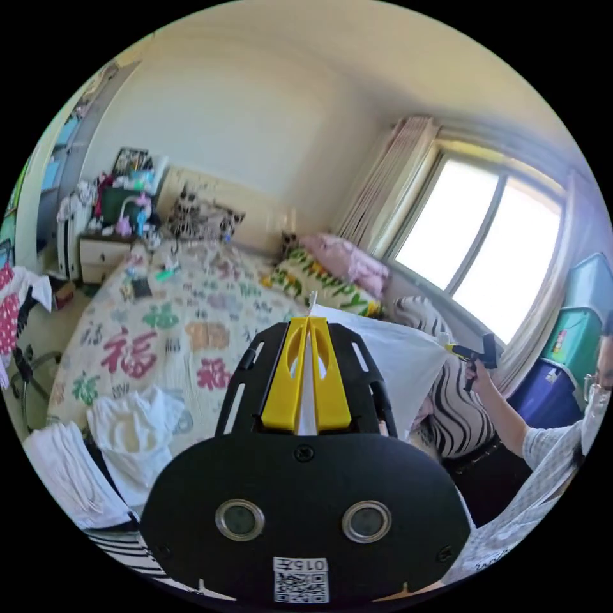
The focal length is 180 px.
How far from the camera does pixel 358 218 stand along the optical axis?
170.3 cm

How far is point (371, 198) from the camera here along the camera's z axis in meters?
1.567

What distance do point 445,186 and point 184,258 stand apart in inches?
95.56

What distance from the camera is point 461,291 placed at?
1202 millimetres

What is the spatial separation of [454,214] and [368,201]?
88.7cm

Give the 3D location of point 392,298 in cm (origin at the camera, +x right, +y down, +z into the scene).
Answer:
(68.4, -12.8, 139.4)

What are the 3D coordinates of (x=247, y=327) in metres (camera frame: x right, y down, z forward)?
(-0.283, 0.063, 0.783)

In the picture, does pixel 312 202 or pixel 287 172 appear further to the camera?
pixel 312 202

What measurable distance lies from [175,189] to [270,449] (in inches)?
71.42

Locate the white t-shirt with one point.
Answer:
(396, 360)

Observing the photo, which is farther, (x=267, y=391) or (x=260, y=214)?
(x=260, y=214)

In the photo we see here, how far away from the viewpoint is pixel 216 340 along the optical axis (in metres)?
0.634

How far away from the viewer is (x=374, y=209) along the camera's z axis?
155.5cm

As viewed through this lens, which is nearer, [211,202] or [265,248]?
[211,202]

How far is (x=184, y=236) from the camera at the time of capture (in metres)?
1.082

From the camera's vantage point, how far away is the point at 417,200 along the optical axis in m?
1.464

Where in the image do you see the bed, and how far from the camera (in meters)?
(185, 319), 0.630 meters

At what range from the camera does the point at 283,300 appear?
1172 millimetres

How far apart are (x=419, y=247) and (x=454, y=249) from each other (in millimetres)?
354
